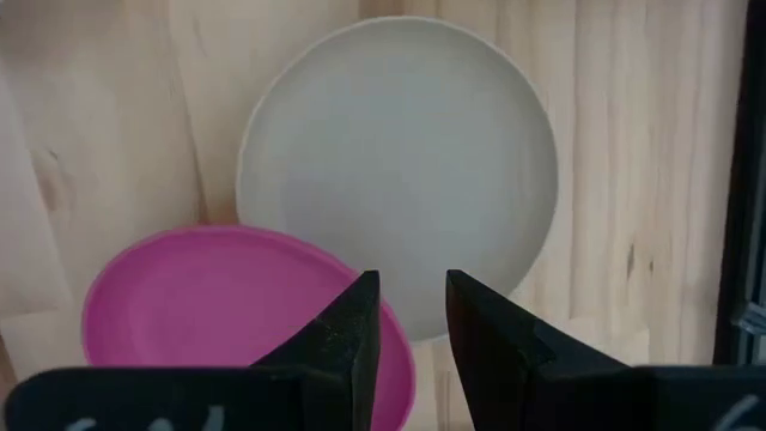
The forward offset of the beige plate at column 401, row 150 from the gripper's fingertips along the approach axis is 6.4 inches.
